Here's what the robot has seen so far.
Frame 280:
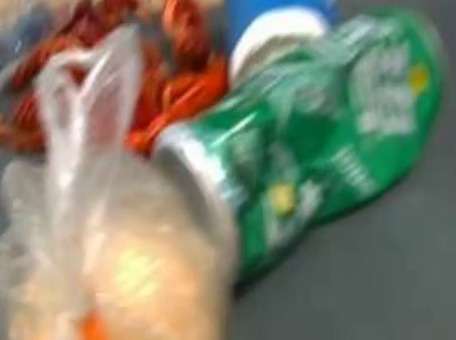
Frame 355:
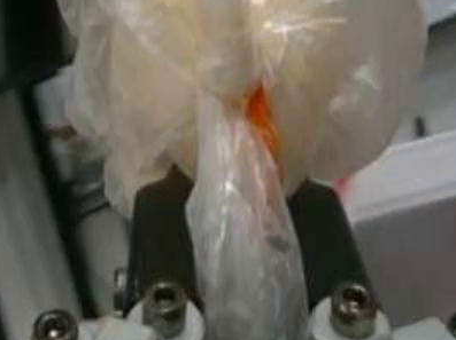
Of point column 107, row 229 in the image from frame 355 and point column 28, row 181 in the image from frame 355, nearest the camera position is point column 28, row 181 in the image from frame 355.
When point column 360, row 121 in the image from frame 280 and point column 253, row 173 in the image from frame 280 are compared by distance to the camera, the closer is point column 253, row 173 in the image from frame 280.
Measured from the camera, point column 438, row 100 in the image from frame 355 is 103 inches away.
